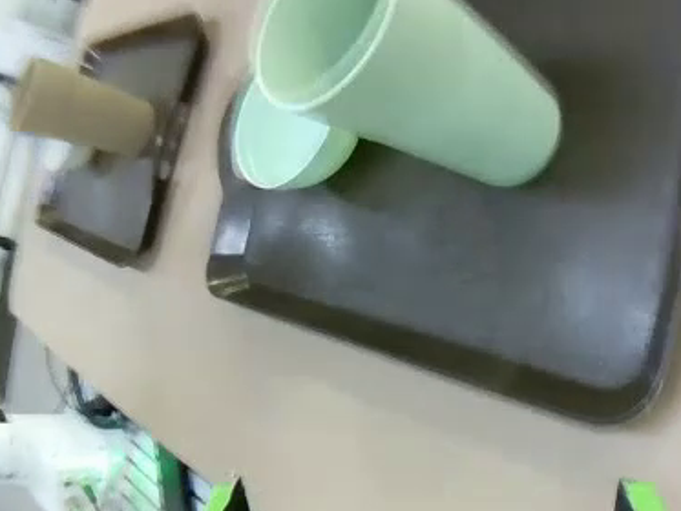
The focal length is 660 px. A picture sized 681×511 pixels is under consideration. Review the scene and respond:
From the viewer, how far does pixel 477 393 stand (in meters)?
0.374

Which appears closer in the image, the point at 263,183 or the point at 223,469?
the point at 263,183

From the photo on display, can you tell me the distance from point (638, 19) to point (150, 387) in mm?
544

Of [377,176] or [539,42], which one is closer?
[539,42]

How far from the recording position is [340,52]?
31.7 centimetres

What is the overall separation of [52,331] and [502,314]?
0.719 m

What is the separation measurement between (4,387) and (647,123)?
4151mm

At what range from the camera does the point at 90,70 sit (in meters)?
0.934

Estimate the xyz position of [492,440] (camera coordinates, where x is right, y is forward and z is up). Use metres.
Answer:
(0.085, 0.360, -0.106)

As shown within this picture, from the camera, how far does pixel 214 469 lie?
54.4 cm

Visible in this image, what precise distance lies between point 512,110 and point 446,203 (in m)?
0.101

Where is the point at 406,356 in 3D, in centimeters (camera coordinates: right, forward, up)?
(3.9, 38.9, -6.0)

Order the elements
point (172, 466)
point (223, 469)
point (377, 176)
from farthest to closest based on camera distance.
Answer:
1. point (172, 466)
2. point (223, 469)
3. point (377, 176)

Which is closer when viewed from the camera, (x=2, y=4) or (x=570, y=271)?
(x=570, y=271)

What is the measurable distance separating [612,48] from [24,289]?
3.123 feet

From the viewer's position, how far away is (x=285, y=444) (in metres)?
0.484

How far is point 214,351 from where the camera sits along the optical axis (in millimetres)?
572

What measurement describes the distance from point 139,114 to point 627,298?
58.1 cm

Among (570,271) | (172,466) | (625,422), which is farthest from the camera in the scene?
(172,466)

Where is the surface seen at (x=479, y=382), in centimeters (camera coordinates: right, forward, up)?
(7.5, 35.1, -6.9)

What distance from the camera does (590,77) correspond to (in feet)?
1.145

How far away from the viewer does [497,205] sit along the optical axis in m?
0.381

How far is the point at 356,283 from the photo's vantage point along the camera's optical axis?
0.450m
